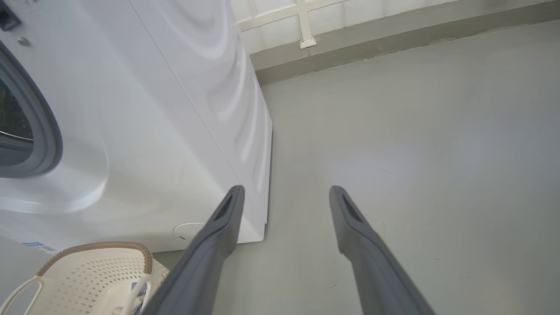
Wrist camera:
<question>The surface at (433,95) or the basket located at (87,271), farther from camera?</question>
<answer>My answer is the surface at (433,95).</answer>
